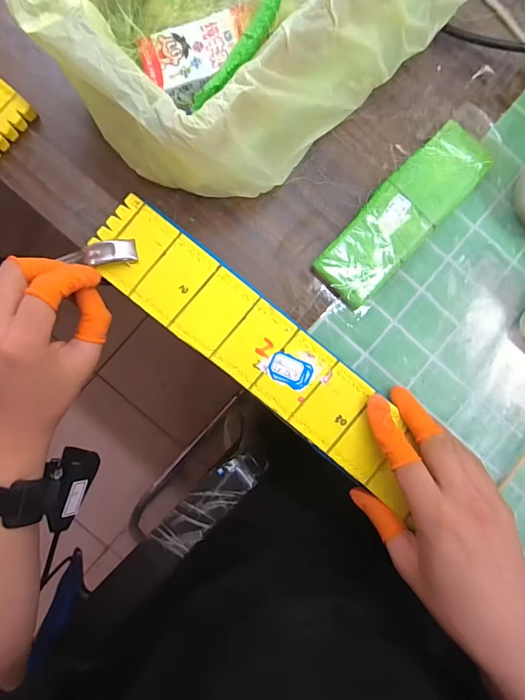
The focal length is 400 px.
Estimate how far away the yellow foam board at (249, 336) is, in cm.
31.8
